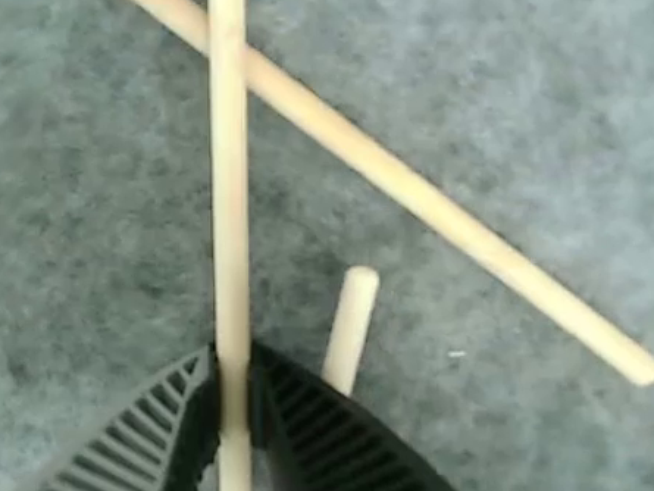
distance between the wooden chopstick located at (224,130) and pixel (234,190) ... 11 mm
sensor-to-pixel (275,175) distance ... 130 mm
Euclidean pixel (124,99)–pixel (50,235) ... 31 mm
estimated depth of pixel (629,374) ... 134 mm
